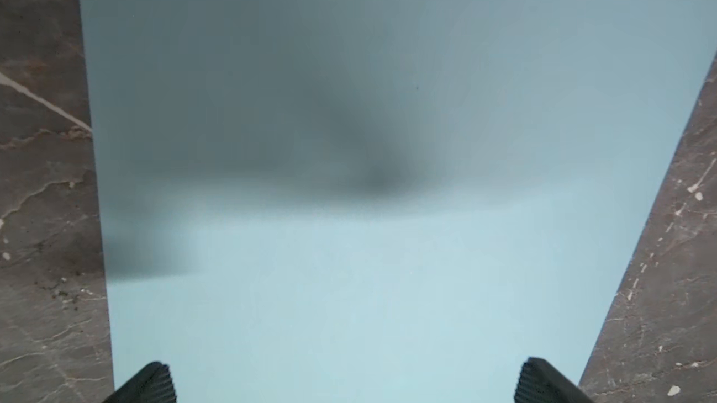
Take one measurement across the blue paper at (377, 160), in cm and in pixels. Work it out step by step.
Physical size ≈ 19.4 cm
Edge pixels: (96, 160), (669, 160)
Size in pixels = 669 - 96 = 573 px
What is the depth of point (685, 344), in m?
0.184
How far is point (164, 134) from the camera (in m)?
0.102
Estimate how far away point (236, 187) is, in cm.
11.1
